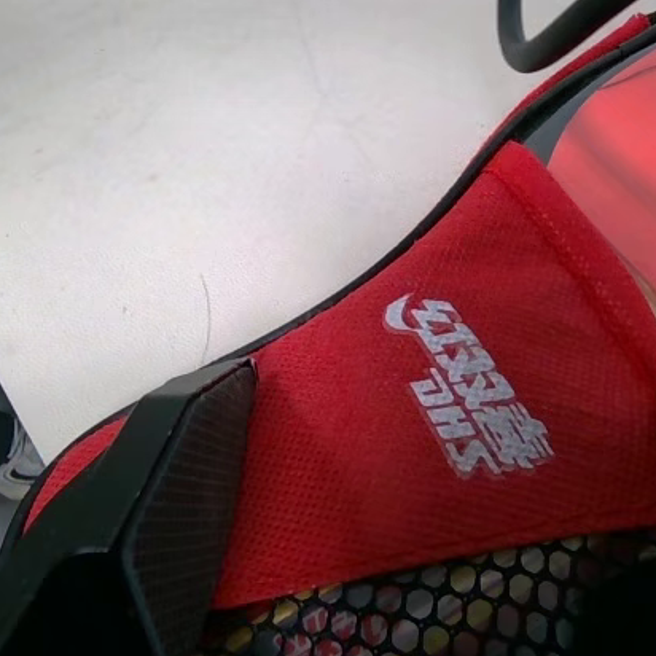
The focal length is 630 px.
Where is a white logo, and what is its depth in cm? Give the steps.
Location: (468, 403)
Edge pixels: (422, 300), (510, 470)
Size in the image = sqrt((510 - 422)**2 + (470 - 300)**2) = 191 px
True size ~ 3.2 cm
Depth = focal length * true size / size in the image = 630 * 3.2 / 191 = 10.6 cm
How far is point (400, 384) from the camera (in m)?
0.100
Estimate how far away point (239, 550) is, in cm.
8.9
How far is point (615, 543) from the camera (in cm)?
9.3
